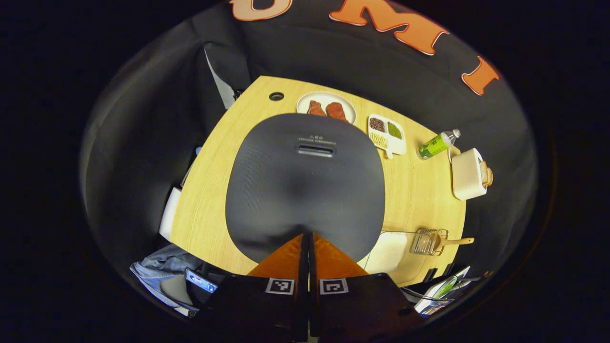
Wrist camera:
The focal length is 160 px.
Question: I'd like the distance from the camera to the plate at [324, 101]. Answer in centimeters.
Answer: 46.6

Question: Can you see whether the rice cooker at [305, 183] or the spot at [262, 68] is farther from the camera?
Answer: spot at [262, 68]

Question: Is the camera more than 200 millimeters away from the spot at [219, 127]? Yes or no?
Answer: Yes

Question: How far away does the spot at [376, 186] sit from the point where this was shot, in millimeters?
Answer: 186

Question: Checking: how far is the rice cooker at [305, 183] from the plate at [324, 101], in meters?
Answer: 0.422

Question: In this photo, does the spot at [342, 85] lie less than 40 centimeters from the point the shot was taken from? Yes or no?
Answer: No

